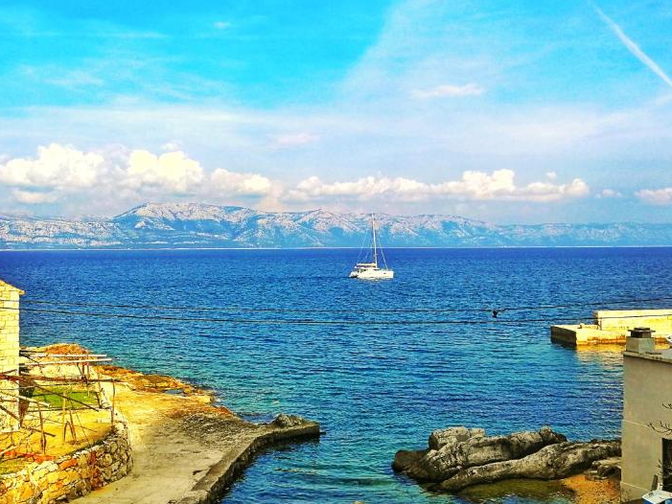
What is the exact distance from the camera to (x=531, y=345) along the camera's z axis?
7350cm

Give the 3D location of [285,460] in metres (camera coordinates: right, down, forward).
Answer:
(-2.78, 11.35, 36.97)

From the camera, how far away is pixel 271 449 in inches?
1516

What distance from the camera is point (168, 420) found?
41488 mm

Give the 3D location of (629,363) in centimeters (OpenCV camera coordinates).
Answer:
(1168, 445, 2713)

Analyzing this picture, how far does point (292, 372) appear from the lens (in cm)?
6064

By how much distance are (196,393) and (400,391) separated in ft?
51.9

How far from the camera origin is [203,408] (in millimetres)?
45455

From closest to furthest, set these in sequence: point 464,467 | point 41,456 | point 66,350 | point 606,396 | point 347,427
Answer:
point 41,456, point 464,467, point 347,427, point 606,396, point 66,350

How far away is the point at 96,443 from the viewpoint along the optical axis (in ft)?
92.8

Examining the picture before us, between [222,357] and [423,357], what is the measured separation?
791 inches

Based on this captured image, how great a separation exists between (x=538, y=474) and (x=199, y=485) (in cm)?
1617

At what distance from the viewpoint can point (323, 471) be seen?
35374 millimetres

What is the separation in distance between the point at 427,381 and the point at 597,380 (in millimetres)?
14410

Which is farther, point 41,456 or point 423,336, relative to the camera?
point 423,336

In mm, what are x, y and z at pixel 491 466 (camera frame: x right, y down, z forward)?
(7619, 10523, 33518)

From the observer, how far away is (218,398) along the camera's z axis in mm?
51478

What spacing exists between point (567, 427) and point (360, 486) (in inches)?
655

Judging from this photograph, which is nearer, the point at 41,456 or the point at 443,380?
the point at 41,456

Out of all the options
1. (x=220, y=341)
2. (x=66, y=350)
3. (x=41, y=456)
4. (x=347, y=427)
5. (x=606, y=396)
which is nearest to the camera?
(x=41, y=456)

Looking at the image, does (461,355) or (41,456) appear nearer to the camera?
(41,456)

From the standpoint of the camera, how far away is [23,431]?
1147 inches

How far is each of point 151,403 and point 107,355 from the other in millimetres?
27250
